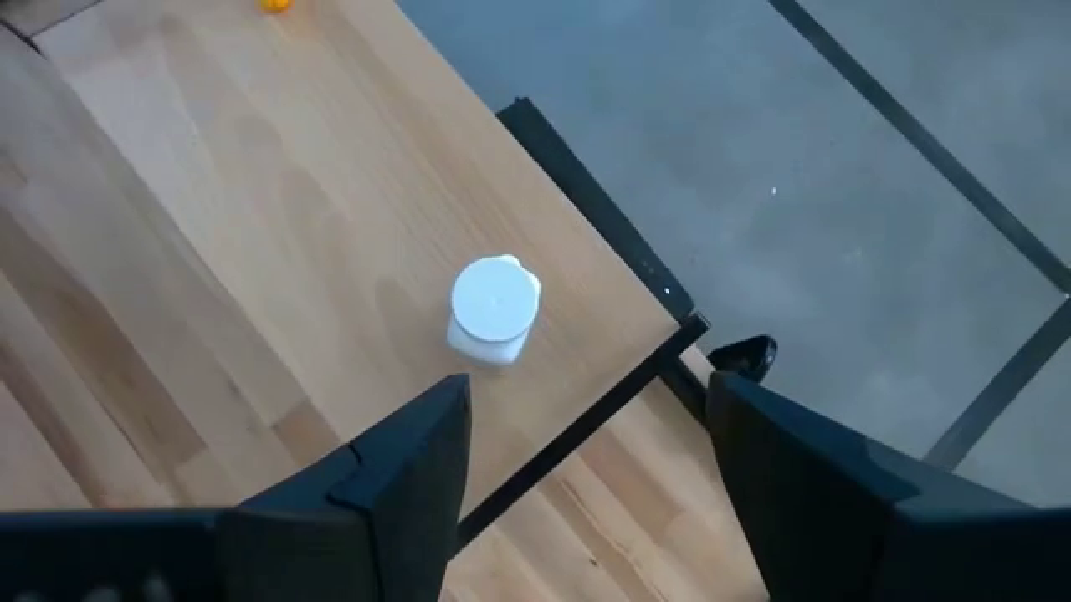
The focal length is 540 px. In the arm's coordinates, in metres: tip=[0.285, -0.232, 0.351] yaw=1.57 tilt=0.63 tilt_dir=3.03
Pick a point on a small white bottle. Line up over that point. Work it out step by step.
Small white bottle: at (496, 286)
Going straight down, the gripper lands at: (537, 431)
Gap right in the image ≈ -0.024 m
Gap up in the image ≈ 0.061 m
Image right, in the arm's axes = (cos(yaw), sin(yaw)) = (cos(1.57), sin(1.57)) = (0.001, 1.000)
Image up, in the arm's axes = (-sin(yaw), cos(yaw)) = (-1.000, 0.001)
Move = gap right × image right + gap up × image up = -0.024 × (0.001, 1.000) + 0.061 × (-1.000, 0.001) = (-0.061, -0.024) m
New position = tip + move = (0.285, -0.232) + (-0.061, -0.024) = (0.224, -0.256) m
Distance to move = √((-0.061)² + (-0.024)²) = 0.066 m
Lined up before the move (within 0.02 m)? 0.066 ≥ 0.02, so no
